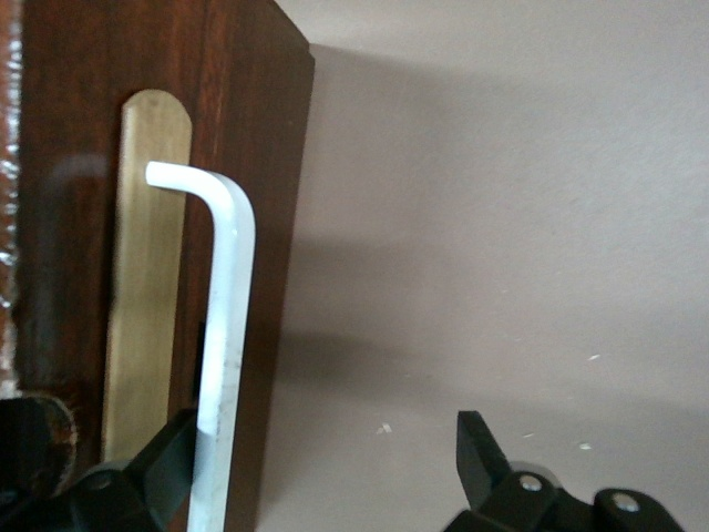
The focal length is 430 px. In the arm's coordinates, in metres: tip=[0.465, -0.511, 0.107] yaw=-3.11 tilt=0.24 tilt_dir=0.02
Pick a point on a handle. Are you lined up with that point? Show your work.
Handle: at (222, 333)
Going straight down, the gripper lands at: (384, 351)
Offset right in the image ≈ -0.022 m
Offset up in the image ≈ 0.048 m
Image right, in the arm's axes = (cos(yaw), sin(yaw)) = (cos(-3.11), sin(-3.11)) = (-1.000, -0.032)
Image up, in the arm's axes = (-sin(yaw), cos(yaw)) = (0.032, -1.000)
Move = offset right × image right + offset up × image up = -0.022 × (-1.000, -0.032) + 0.048 × (0.032, -1.000) = (0.024, -0.047) m
Goal = tip + move = (0.465, -0.511) + (0.024, -0.047) = (0.489, -0.558) m
Length of the move = √(0.024² + (-0.047)²) = 0.053 m
Lined up (within 0.02 m)? 0.053 ≥ 0.02, so no
